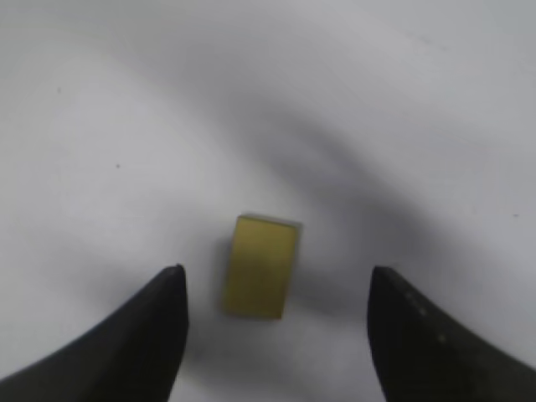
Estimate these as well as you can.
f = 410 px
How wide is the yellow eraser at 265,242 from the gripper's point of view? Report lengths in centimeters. 2.1
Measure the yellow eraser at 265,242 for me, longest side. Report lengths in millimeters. 33
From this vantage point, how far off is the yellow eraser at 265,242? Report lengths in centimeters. 13.9
